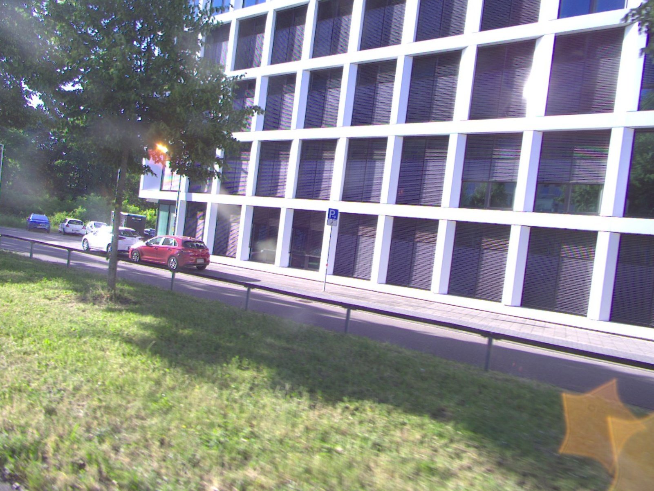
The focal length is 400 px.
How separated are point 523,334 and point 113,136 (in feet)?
38.4

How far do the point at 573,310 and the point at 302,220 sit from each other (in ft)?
39.6

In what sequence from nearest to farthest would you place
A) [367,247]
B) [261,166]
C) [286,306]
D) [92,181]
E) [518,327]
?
[286,306], [518,327], [367,247], [261,166], [92,181]

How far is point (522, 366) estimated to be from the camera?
7.80 m

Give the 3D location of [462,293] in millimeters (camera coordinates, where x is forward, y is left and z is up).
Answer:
(16351, -5436, -1861)

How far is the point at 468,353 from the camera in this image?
27.2ft

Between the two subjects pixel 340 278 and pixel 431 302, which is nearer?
pixel 431 302

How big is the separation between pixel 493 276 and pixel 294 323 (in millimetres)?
10438

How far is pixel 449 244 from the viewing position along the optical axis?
16.6 meters

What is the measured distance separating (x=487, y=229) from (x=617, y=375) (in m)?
8.29

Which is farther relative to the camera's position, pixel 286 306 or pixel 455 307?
pixel 455 307

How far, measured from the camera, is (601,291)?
546 inches

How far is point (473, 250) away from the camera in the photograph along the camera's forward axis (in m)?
16.2

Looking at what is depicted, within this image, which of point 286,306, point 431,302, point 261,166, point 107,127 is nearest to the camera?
point 107,127

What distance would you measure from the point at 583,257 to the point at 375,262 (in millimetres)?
7738

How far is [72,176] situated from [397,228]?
77110 mm

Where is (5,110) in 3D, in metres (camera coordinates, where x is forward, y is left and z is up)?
(11.82, 9.56, 3.85)

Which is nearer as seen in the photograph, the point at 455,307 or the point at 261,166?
the point at 455,307

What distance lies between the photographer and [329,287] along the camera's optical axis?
59.2 ft

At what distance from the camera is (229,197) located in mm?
22576

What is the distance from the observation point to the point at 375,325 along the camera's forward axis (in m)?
10.6

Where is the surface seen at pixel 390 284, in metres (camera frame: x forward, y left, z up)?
(17.94, -2.82, -1.67)

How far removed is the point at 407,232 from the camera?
17.6 metres
